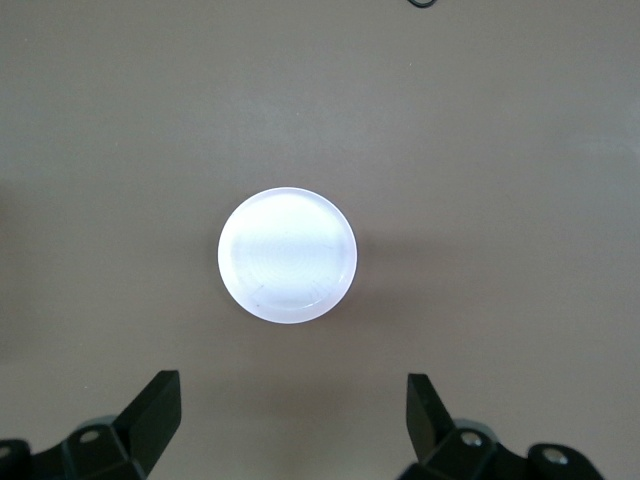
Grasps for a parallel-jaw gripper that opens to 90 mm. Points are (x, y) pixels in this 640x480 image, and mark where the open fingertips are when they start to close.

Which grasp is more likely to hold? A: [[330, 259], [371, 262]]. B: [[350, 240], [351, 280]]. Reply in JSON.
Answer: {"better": "A", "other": "too_narrow"}

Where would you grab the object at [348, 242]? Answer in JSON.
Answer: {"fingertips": [[301, 296], [312, 327]]}

